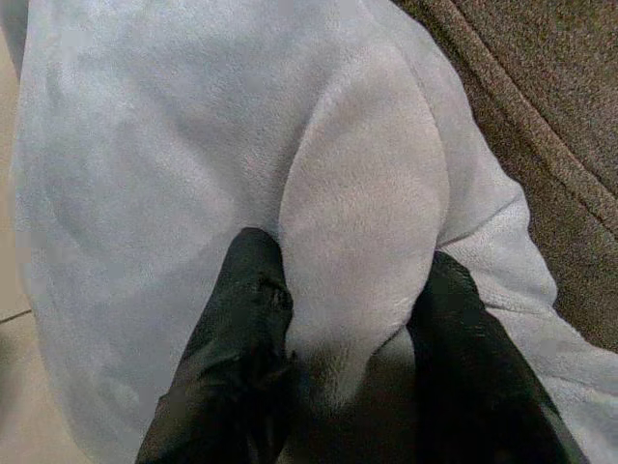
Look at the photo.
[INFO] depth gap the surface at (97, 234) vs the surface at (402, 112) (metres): 0.05
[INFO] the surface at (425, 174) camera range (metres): 0.07
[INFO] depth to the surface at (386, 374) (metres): 0.07
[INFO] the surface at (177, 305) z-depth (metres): 0.11
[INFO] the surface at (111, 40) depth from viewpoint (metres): 0.11
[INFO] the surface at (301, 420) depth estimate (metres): 0.06
